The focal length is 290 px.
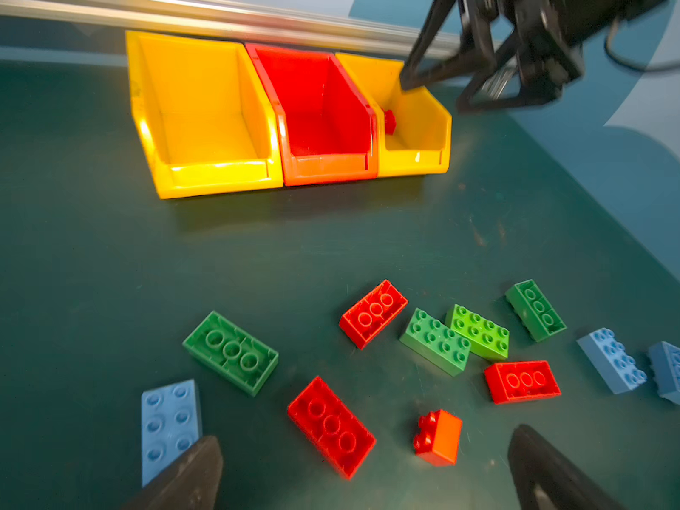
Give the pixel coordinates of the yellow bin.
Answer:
(425, 145)

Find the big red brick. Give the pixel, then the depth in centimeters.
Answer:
(332, 426), 20.7 centimeters

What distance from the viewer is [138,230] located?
0.933 ft

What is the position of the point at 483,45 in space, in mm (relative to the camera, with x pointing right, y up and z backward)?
(83, 113, -169)

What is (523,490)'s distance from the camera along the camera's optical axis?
0.07 meters

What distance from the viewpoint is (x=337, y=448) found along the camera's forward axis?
0.652 feet

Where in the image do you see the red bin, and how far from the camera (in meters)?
(327, 171), 0.339 meters

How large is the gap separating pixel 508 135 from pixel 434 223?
353 millimetres

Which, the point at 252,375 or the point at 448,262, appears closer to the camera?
the point at 252,375

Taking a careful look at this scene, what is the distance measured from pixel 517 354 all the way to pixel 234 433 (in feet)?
0.95

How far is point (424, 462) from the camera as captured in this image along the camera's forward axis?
0.718 ft

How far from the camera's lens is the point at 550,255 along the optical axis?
0.40 metres

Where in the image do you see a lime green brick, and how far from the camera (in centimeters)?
(480, 330), 28.1 centimeters

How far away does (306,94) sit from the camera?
1.414 feet

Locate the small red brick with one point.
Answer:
(438,436)

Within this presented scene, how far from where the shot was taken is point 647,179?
47.5 cm

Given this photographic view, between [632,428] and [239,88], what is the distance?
591 mm

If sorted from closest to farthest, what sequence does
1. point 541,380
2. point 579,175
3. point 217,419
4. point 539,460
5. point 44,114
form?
point 539,460, point 217,419, point 541,380, point 44,114, point 579,175

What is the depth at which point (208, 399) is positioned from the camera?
21.6cm

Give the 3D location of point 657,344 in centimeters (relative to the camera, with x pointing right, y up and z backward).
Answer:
(40.8, -10.6, -33.0)

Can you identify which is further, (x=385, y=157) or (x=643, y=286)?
(x=643, y=286)

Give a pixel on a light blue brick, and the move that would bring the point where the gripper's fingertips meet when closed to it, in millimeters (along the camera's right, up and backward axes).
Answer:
(170, 423), offset (-116, -46, -97)

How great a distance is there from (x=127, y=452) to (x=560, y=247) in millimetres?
551
